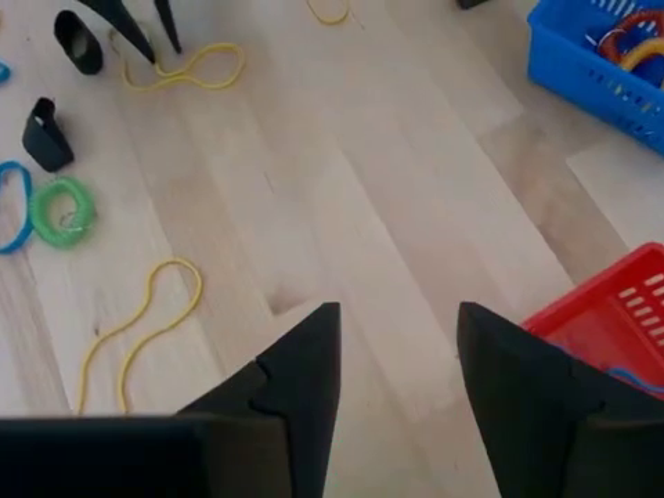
Report the point-to-point distance between the spot at (64,226) and the spot at (85,303). [cm] -> 6.3
camera to the spot at (426,269) distance pls
[cm] -> 30.2
is the camera less than 12 cm away from the spot at (179,323)
Write 1 for yes and 0 for no. -> 0
